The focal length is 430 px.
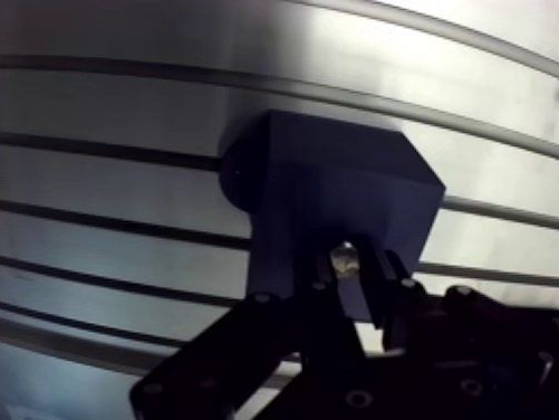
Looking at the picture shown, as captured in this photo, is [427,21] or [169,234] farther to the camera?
[169,234]

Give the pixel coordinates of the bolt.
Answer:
(345, 259)

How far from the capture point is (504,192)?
0.25m

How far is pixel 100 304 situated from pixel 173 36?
0.643 ft

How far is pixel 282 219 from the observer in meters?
0.18

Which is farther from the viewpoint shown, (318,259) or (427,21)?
(427,21)

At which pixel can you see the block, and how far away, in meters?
(339,184), 0.170 meters

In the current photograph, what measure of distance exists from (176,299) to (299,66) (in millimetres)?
175

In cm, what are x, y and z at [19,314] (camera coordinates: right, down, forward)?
(-21.5, 8.6, 29.9)

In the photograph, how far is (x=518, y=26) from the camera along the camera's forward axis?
19.7cm

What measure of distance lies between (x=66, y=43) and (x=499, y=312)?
0.24 m

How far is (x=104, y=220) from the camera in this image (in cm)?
26.0

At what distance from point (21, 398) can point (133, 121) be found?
1.027ft

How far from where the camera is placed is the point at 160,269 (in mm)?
274

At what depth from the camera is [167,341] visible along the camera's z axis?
1.020ft

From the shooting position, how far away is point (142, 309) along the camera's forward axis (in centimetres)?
29.1

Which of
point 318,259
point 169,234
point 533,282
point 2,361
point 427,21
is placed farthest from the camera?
point 2,361

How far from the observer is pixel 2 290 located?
286 mm

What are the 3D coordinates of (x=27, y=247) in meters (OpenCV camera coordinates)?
(-0.179, 0.026, 0.266)
